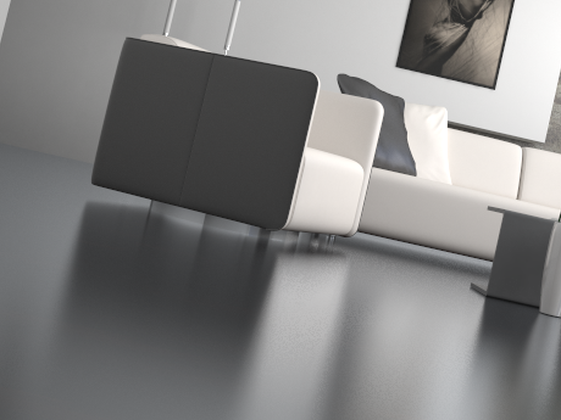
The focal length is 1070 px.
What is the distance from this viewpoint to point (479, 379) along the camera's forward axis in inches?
76.0

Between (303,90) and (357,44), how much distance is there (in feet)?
12.5

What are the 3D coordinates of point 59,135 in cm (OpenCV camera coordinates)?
(-157, -54, 776)

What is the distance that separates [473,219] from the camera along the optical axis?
208 inches

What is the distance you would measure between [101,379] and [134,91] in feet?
10.1

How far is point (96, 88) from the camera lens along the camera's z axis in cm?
774

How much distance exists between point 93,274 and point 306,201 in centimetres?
200

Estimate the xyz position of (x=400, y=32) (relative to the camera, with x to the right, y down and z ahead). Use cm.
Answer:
(87, -129, 769)

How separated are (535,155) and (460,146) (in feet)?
1.44

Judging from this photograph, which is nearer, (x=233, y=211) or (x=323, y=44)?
(x=233, y=211)

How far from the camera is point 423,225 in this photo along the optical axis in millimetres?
5288

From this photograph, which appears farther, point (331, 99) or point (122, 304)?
point (331, 99)

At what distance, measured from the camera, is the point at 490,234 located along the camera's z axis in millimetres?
5299

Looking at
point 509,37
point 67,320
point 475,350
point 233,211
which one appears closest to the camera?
point 67,320

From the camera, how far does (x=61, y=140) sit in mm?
7764

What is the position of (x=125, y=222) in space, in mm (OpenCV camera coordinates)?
(-502, 36, 3538)

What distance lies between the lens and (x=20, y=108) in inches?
305

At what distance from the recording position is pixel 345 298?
8.98 ft

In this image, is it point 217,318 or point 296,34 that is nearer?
point 217,318

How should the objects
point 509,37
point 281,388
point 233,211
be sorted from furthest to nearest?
1. point 509,37
2. point 233,211
3. point 281,388

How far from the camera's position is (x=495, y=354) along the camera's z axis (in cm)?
230

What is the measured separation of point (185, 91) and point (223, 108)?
18 centimetres

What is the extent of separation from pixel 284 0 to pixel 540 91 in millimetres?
1981
